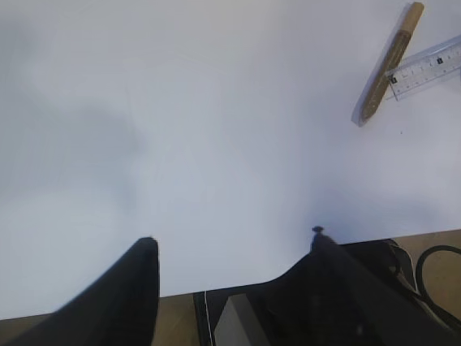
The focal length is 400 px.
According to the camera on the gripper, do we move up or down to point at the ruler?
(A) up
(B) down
A
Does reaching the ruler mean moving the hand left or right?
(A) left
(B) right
B
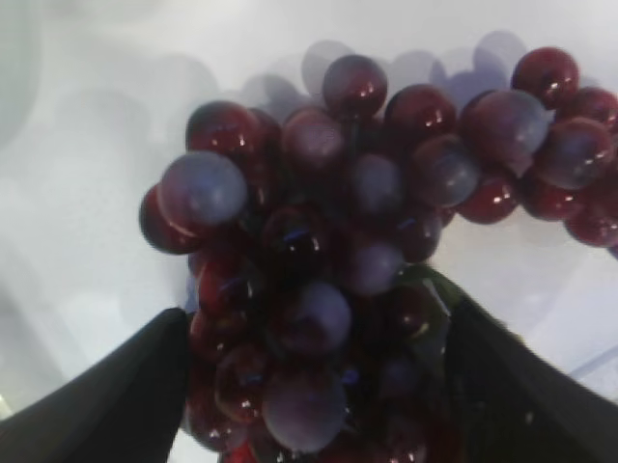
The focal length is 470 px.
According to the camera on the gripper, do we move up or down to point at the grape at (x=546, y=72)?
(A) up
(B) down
A
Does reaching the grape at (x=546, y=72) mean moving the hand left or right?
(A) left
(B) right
B
